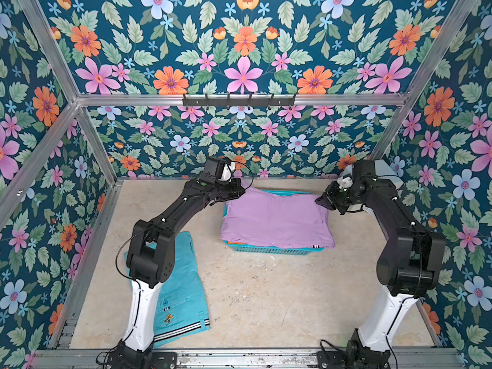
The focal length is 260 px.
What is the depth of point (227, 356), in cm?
78.1
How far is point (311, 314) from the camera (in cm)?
85.2
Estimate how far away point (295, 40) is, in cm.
81.5
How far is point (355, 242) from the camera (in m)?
1.011
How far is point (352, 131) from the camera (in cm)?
107.5
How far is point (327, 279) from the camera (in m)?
0.932
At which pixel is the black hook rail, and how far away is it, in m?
(206, 102), 0.943 m
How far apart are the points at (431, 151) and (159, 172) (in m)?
1.059
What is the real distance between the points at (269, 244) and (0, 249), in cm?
75.0
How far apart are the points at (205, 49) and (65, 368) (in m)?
1.047
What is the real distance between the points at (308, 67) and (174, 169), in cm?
68.9
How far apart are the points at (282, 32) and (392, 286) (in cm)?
75.0
